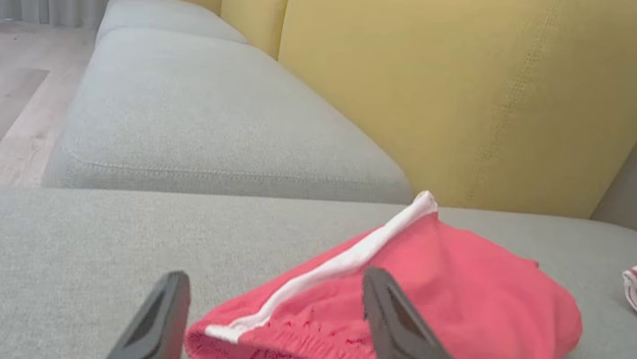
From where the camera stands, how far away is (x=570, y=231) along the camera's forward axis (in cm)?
57.7

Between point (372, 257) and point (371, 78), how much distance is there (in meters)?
0.72

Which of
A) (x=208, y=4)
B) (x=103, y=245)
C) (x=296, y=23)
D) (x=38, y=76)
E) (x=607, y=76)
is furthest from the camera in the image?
(x=208, y=4)

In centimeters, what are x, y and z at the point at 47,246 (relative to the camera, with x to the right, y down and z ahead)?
(-19.7, 4.8, 29.7)

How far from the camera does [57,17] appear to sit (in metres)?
3.15

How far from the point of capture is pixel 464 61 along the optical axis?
72.7cm

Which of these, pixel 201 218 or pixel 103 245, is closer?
pixel 103 245

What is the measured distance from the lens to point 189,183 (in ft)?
1.89

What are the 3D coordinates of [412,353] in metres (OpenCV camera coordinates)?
(0.017, 0.031, 0.077)

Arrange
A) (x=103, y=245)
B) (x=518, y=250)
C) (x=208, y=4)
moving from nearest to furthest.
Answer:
1. (x=103, y=245)
2. (x=518, y=250)
3. (x=208, y=4)

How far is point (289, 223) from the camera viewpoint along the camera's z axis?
409mm

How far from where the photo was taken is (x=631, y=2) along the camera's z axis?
667 mm

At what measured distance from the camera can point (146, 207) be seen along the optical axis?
1.287 ft

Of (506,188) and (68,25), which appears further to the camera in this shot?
(68,25)

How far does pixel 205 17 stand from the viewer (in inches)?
80.69

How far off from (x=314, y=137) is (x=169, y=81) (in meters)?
0.31

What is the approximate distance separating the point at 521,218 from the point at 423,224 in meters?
0.25

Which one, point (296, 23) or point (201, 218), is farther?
point (296, 23)

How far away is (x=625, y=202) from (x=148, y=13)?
1739 millimetres

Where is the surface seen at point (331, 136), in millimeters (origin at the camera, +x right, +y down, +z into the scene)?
(21, -71, 772)

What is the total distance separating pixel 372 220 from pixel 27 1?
355.1 cm

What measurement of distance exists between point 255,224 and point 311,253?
65 millimetres

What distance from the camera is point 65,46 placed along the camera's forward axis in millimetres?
2597
